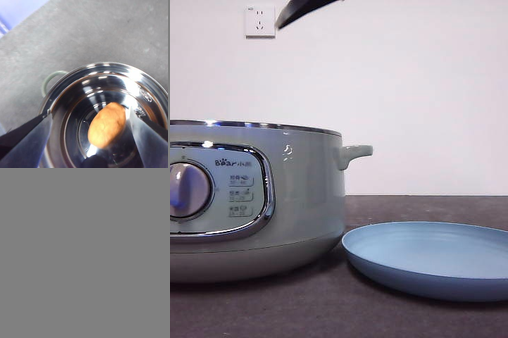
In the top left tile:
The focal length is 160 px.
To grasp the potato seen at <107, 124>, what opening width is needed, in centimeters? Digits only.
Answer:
5.9
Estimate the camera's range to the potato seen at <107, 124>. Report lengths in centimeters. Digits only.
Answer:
28.5
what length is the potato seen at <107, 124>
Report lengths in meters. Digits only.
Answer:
0.090
